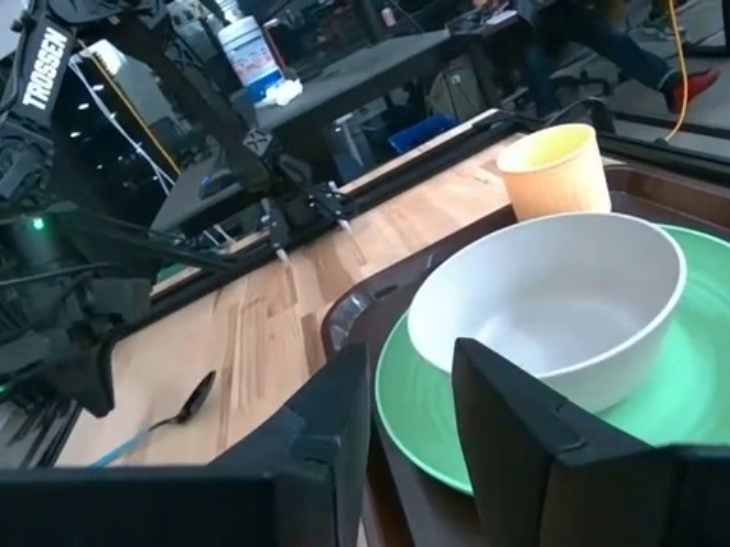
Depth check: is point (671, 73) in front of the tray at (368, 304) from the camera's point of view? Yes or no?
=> No.
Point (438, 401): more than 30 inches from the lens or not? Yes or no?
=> No.
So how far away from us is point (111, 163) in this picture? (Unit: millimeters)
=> That's 3286 millimeters.
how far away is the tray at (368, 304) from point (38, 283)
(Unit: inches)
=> ~12.2 inches
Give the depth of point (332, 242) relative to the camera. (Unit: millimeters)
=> Maybe 725 millimeters.
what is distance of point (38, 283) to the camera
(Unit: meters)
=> Looks like 0.434 meters.
